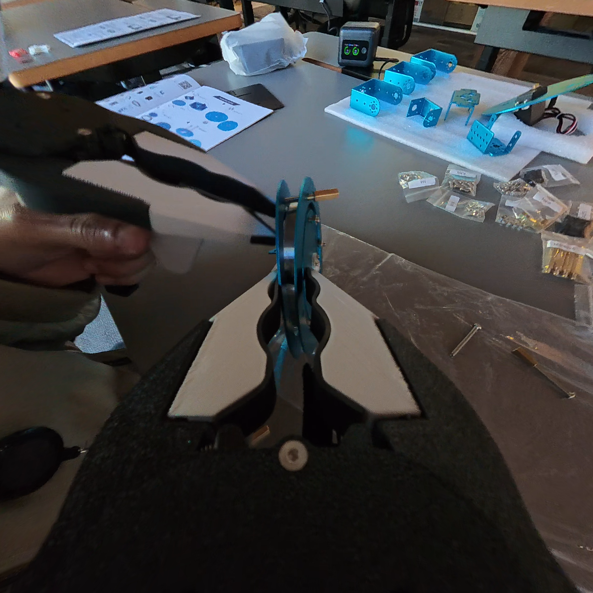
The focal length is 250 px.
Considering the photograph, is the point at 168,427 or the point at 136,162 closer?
the point at 168,427

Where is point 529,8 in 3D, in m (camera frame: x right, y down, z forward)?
(0.728, -0.900, 0.778)

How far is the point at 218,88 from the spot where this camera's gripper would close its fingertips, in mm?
587

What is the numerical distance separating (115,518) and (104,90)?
1.351 meters

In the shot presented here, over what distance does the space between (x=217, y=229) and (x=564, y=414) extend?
0.258 m

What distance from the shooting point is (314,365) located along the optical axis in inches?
3.01

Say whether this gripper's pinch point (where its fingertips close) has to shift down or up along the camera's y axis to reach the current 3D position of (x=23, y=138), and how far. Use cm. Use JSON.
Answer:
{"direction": "up", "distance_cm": 5.8}

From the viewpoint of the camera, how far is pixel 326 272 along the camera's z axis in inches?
9.88

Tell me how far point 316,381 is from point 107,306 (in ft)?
0.850

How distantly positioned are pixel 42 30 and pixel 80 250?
56.90 inches

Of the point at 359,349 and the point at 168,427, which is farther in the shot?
the point at 359,349

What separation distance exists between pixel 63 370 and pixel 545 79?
3494 millimetres

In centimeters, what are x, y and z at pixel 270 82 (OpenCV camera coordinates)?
(-5.6, -45.0, 52.5)

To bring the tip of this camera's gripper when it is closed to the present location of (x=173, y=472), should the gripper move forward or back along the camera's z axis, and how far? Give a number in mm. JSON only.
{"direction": "back", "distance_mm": 103}

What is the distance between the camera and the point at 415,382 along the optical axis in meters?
0.071

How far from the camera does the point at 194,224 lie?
126mm

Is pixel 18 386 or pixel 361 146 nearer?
pixel 18 386

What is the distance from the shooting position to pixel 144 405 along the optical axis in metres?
0.065

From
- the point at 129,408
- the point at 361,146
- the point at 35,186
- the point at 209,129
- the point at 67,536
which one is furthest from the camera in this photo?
the point at 209,129

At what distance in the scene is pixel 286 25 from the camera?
1.745ft

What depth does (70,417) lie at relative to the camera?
16.3cm

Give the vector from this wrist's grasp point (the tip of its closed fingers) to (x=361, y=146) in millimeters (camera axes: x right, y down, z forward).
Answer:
(97, -209, 219)

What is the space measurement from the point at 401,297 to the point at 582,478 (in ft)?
0.513

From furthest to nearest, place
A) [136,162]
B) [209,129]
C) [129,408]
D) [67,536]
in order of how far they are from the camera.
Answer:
[209,129] > [136,162] > [129,408] > [67,536]

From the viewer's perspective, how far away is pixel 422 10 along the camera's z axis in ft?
10.074

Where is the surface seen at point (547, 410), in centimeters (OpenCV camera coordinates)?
(17.6, 8.0, 17.4)

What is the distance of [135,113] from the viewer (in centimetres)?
46.9
